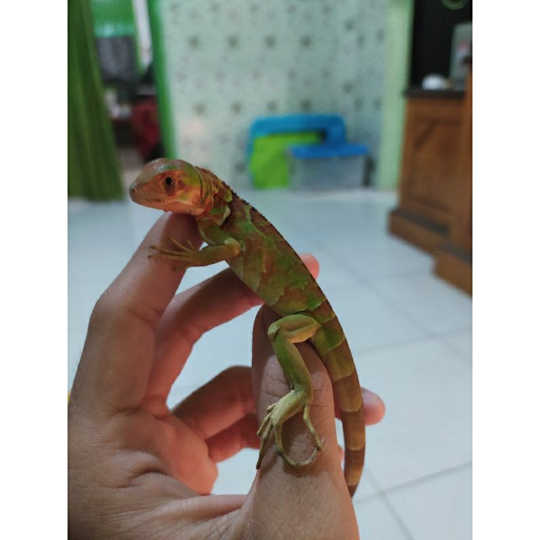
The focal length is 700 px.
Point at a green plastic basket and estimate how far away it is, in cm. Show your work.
Position in the image: (276, 157)
Endpoints: (253, 180), (316, 131)
Size in pixels = √((316 − 253)² + (180 − 131)²) = 80 px
Actual size ≈ 48.1 cm
Distance from the camera = focal length × actual size ÷ size in pixels = 700 × 48.1 ÷ 80 = 420.9 cm
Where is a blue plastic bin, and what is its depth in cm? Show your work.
Position in the image: (327, 166)
Endpoints: (289, 169), (365, 163)
Size in pixels = √((365 − 289)² + (169 − 163)²) = 76 px
Actual size ≈ 44.9 cm
Distance from the camera = focal length × actual size ÷ size in pixels = 700 × 44.9 ÷ 76 = 413.6 cm
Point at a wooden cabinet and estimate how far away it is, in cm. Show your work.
Position in the image: (437, 182)
Endpoints: (433, 91), (443, 277)
Size in pixels = √((443 − 433)² + (277 − 91)²) = 186 px
Actual size ≈ 83.2 cm
Distance from the camera = focal length × actual size ÷ size in pixels = 700 × 83.2 ÷ 186 = 313.1 cm
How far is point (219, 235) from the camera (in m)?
1.76
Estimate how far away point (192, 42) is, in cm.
398.6
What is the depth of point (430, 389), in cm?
235.8
